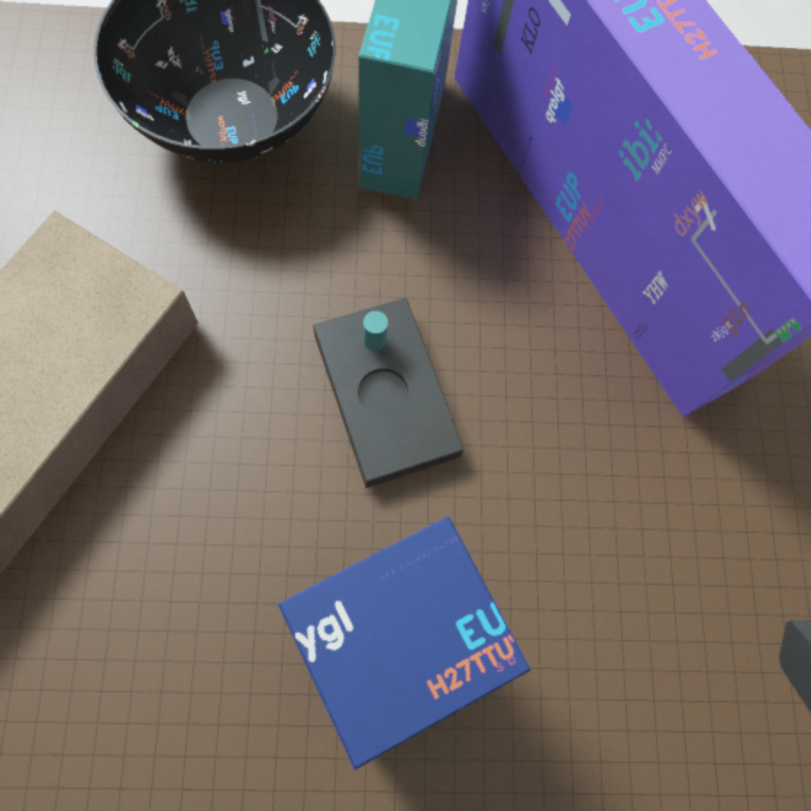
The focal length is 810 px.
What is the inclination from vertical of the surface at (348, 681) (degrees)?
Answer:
90
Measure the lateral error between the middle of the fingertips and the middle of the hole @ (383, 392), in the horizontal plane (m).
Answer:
0.12
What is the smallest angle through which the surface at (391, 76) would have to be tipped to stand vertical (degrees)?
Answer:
0
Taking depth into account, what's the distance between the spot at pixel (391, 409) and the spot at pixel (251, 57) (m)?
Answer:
0.21
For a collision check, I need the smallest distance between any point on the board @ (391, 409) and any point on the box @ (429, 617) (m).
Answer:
0.04
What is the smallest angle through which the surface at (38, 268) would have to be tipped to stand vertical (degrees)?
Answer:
90
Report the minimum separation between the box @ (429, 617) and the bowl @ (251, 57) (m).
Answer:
0.20
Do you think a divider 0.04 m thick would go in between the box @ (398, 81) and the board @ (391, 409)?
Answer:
Yes.
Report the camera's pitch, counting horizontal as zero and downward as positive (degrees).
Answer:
72
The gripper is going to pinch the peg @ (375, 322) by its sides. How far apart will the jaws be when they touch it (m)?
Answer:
0.01
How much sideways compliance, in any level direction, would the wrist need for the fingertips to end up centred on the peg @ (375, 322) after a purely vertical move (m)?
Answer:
0.15
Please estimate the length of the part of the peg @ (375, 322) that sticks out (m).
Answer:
0.02
